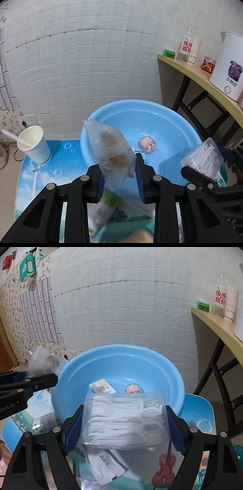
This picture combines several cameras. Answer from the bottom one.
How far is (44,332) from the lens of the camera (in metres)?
0.856

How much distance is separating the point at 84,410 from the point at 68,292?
77.8cm

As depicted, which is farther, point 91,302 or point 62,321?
point 62,321

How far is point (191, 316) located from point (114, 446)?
621 mm

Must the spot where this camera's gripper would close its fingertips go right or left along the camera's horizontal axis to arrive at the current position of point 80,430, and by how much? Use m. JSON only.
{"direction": "left", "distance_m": 0.042}

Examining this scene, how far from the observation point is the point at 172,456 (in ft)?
0.517

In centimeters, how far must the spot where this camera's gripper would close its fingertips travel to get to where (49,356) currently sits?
12.8

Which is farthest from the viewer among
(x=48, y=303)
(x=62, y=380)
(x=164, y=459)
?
(x=48, y=303)

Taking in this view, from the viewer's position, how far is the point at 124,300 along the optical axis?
20.88 inches

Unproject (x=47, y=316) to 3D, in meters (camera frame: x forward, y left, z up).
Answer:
(0.725, 0.607, 0.442)

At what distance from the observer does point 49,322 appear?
0.762 metres

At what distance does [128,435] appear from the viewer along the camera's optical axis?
0.282 ft

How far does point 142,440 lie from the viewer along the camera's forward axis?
0.082 metres

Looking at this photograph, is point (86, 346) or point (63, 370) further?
point (86, 346)

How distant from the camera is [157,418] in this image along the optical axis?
93mm

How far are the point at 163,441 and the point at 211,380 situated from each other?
80.9cm

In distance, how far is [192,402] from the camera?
0.256m

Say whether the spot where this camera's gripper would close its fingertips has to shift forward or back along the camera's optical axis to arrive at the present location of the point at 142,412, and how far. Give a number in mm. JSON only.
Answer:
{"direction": "back", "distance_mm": 28}

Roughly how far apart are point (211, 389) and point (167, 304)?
26.90 inches

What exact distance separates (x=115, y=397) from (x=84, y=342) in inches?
29.95

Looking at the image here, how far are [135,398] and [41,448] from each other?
0.096 meters

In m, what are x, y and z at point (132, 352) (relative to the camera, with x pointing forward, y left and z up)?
(0.303, -0.029, 0.042)

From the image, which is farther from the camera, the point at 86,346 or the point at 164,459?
the point at 86,346

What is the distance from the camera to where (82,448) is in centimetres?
17.9

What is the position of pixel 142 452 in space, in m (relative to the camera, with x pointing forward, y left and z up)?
(0.173, -0.039, -0.160)

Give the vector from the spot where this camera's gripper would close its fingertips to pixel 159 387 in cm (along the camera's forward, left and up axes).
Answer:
(12.4, -8.2, 0.1)

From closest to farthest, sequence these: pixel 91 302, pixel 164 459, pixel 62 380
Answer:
pixel 164 459, pixel 62 380, pixel 91 302
